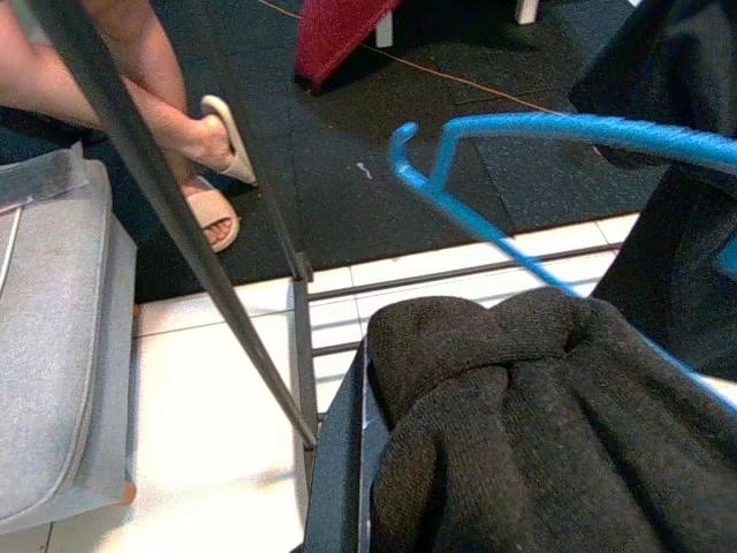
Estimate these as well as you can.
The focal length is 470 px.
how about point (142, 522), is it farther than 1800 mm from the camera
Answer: nope
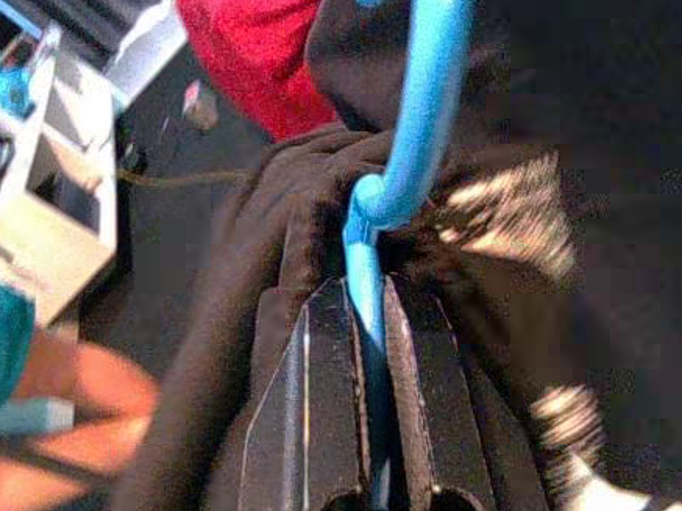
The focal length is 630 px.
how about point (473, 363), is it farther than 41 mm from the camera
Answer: yep
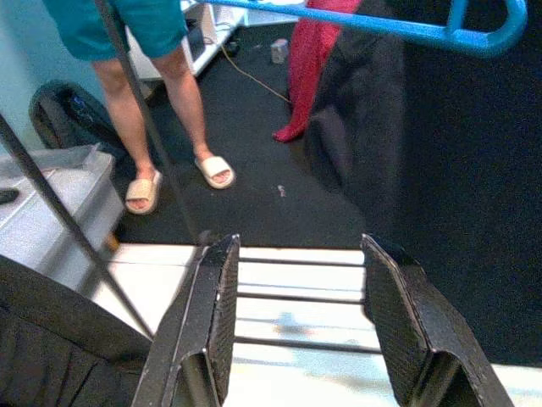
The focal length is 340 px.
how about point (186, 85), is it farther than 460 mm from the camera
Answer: yep
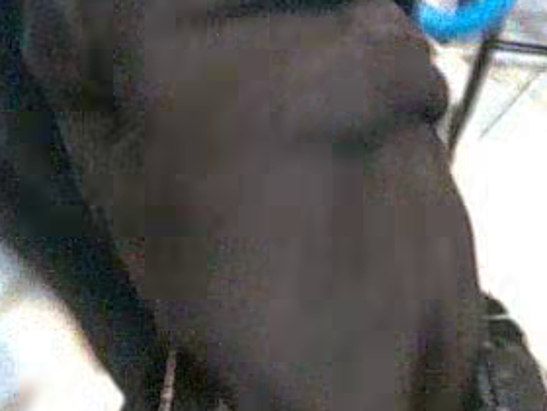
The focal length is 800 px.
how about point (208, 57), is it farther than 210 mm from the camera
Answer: nope
